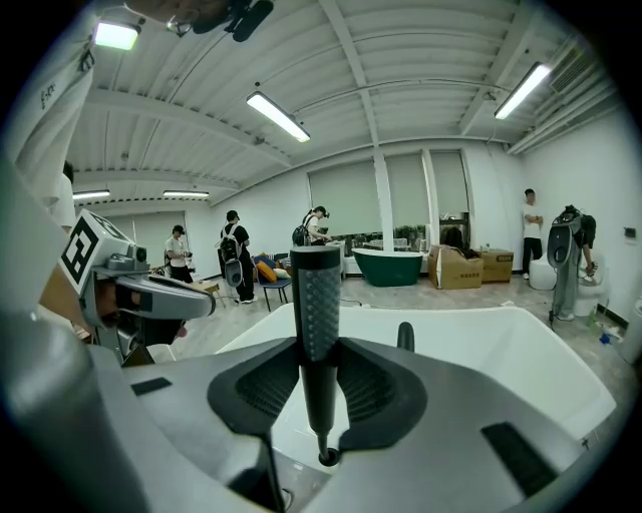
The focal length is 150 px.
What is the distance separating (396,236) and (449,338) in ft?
8.700

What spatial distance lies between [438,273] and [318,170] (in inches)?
120.73

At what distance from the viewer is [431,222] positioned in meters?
2.442

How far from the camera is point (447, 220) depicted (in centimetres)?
234.7

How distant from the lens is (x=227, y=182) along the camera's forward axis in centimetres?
322.4

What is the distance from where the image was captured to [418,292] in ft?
6.693

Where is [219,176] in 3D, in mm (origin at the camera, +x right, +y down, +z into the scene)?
(-2424, -1996, 2928)

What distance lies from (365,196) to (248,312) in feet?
9.873

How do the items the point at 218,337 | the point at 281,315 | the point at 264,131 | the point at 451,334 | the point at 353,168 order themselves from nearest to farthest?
the point at 451,334 < the point at 281,315 < the point at 218,337 < the point at 264,131 < the point at 353,168

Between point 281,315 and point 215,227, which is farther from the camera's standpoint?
point 215,227

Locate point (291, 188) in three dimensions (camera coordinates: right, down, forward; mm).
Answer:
(-697, -1681, 3309)

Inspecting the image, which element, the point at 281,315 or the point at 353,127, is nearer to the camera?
the point at 281,315

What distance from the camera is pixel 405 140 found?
2225 mm

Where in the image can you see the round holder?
[328,458]

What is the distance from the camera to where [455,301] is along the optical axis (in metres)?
1.567

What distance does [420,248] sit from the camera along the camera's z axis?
2.780 metres

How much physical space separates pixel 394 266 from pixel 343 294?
93.6 cm

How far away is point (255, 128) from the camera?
5.737ft
